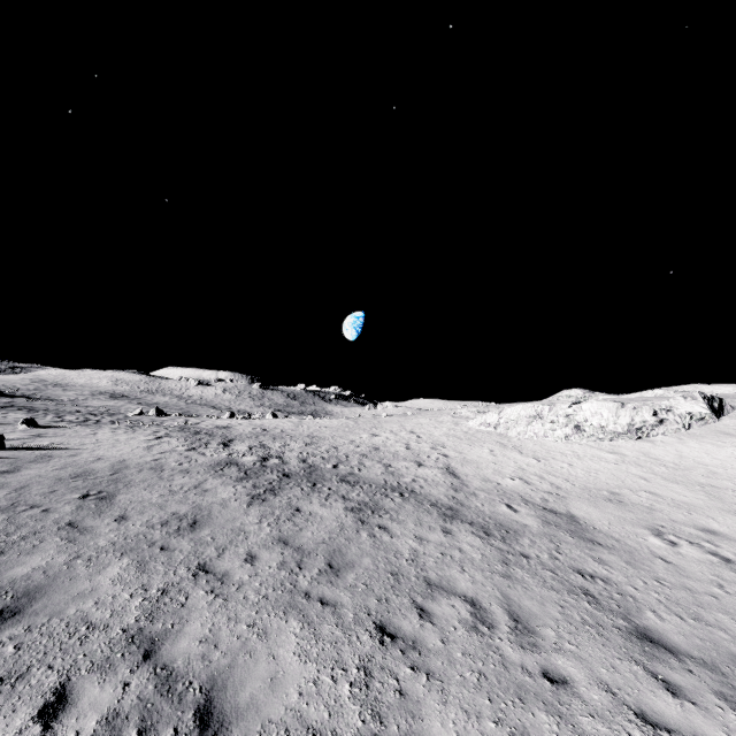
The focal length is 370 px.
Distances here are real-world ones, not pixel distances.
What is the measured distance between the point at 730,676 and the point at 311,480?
1268 cm

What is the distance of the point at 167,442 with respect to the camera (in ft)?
72.2

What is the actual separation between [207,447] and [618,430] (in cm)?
2405

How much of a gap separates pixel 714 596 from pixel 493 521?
539 cm

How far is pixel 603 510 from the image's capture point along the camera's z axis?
1359 cm

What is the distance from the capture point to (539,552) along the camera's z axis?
10.3 m

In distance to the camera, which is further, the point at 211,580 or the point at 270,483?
the point at 270,483

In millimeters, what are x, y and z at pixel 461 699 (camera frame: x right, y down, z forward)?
(1400, 4955, 5496)

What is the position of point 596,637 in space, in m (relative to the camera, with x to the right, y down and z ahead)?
(4.42, 5.23, 7.13)

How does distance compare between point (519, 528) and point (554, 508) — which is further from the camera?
point (554, 508)

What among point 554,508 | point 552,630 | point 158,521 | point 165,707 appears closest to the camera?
point 165,707

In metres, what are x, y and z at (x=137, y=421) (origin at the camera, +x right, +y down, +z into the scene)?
(-23.55, 5.46, 37.59)

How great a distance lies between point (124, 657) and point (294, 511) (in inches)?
253

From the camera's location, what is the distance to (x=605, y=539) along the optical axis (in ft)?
37.3

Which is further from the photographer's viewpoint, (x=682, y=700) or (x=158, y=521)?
(x=158, y=521)

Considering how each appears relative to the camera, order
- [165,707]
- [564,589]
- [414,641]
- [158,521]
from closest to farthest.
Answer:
[165,707] < [414,641] < [564,589] < [158,521]

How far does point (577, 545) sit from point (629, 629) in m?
3.54

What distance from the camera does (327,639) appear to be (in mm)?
6352

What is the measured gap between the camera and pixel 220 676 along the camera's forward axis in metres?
5.42

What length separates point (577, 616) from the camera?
7.70 meters

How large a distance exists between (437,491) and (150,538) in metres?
10.2

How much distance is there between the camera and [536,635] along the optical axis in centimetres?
706

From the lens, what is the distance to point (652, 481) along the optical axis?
53.6 feet
